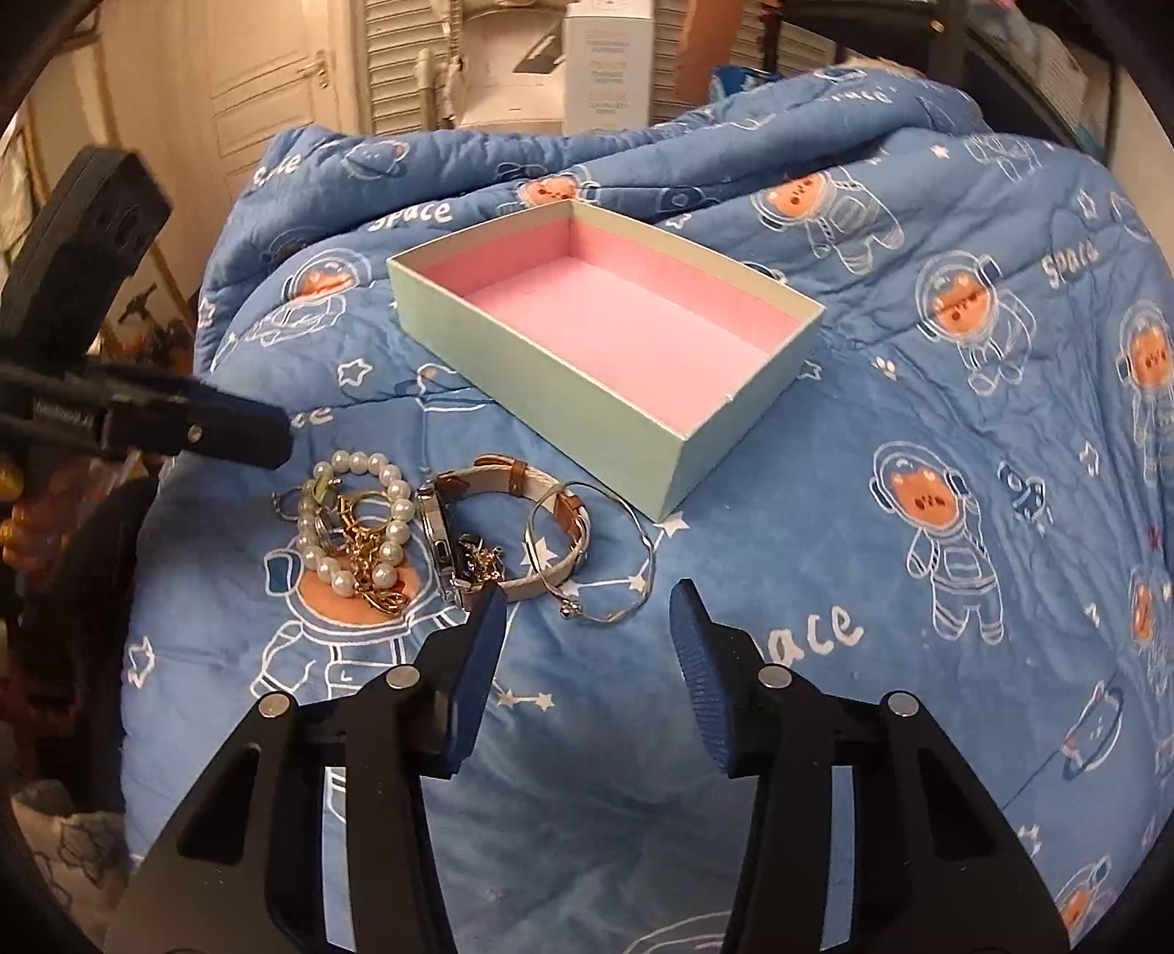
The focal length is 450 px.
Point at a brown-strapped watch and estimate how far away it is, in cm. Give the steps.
Pixel: (467, 561)
Edges: (430, 550), (582, 503)
Apparent size = √((582 - 430)² + (550 - 503)²) = 159 px
Real size ≈ 5.8 cm
Distance = focal length × real size / apparent size = 450 × 5.8 / 159 = 16.4 cm
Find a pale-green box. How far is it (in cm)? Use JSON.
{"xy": [642, 459], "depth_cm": 16.1}
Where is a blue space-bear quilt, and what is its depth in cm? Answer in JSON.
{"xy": [943, 514], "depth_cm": 18.0}
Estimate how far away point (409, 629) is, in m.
0.143
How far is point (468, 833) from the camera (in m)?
0.099
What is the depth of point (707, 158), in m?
0.285
